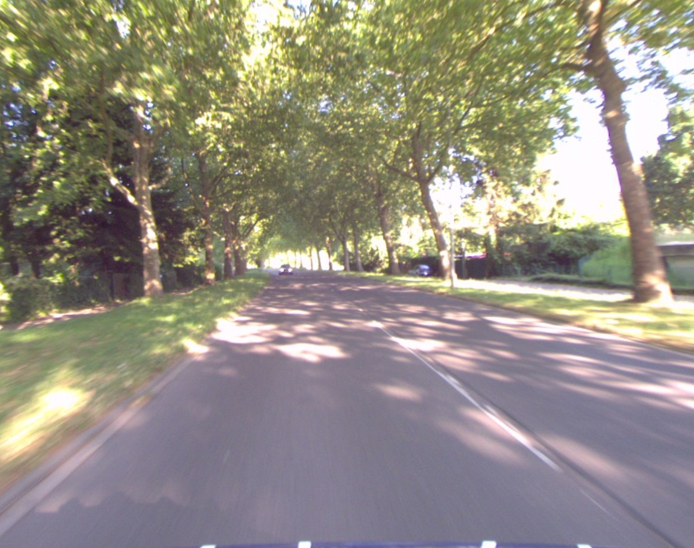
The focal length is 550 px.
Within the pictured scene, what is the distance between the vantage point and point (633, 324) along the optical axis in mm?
11312

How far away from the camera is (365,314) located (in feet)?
51.9

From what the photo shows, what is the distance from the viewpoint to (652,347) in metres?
9.25

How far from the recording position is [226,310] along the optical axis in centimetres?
1696

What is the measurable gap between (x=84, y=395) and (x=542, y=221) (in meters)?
37.6

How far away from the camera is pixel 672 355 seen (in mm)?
8665

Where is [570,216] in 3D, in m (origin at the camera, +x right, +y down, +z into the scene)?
(16.10, -4.19, 41.16)

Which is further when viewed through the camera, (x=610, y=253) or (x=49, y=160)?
(x=610, y=253)

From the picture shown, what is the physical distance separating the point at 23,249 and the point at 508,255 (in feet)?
98.3

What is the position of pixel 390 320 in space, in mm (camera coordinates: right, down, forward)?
(1053, 1214, 14347)

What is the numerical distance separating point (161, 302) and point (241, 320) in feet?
19.9

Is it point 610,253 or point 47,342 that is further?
point 610,253

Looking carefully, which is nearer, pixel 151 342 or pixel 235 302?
pixel 151 342

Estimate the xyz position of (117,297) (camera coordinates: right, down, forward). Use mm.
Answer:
(-14332, 1426, 32736)

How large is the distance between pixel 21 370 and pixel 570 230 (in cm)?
4047

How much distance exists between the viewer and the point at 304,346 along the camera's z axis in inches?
412

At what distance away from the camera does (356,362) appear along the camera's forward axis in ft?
28.7

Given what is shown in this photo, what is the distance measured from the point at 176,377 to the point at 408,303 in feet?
39.2

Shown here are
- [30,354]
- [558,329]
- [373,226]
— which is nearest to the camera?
[30,354]

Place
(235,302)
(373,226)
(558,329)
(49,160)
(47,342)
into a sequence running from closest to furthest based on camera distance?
(47,342)
(558,329)
(235,302)
(49,160)
(373,226)

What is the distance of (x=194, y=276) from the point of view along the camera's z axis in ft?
198

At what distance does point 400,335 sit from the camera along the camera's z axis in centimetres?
1148

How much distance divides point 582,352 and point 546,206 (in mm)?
30822
